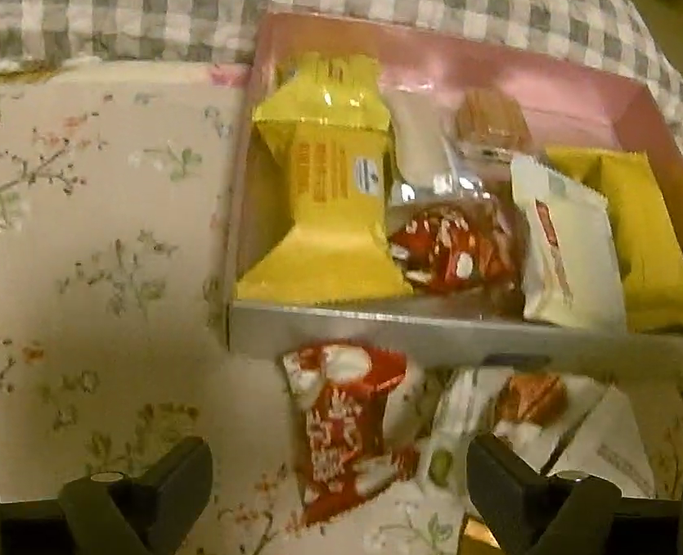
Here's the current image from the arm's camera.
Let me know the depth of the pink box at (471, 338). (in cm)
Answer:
Around 24.4 centimeters.
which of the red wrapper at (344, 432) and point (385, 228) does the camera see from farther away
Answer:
Point (385, 228).
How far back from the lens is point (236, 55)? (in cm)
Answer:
Around 35.8 centimeters.
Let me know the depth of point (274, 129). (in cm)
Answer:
Around 29.6 centimeters.
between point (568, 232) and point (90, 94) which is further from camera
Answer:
Point (90, 94).
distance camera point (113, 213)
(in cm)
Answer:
Around 28.6 centimeters.
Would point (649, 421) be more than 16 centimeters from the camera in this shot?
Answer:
Yes.
